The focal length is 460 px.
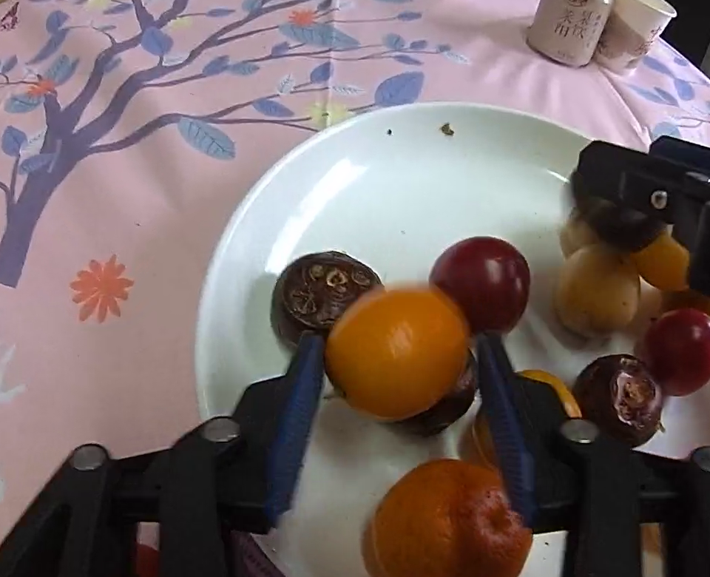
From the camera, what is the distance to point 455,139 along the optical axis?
229 mm

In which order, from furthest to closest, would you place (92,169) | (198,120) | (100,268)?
(198,120) > (92,169) > (100,268)

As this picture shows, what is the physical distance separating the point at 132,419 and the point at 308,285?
0.09m

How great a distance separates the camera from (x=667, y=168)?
4.28 inches

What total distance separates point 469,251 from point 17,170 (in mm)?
262

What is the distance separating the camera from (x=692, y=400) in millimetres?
171

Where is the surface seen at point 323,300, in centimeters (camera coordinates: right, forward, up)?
(-1.1, 15.9, -0.4)

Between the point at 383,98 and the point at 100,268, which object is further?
the point at 383,98

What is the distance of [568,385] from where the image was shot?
0.578ft

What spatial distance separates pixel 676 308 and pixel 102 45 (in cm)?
43.0

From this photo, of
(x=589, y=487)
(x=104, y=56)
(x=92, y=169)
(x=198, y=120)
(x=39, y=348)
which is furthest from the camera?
(x=104, y=56)

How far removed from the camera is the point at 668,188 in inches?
4.09

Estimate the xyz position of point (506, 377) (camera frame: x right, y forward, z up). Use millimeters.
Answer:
(34, 99, -21)

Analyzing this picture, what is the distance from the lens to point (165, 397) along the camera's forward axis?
163mm

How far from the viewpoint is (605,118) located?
30.3cm

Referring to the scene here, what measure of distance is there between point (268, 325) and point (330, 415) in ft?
0.13

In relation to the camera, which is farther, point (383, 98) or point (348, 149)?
point (383, 98)

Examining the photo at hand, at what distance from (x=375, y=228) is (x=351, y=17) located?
24.5 centimetres

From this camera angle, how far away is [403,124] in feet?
0.72

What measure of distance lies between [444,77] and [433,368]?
263 millimetres

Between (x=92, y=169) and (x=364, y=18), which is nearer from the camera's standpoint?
(x=92, y=169)

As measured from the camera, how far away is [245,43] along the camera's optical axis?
0.31 m

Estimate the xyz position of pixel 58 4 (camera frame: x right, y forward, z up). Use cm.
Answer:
(-32.1, 32.8, 27.7)
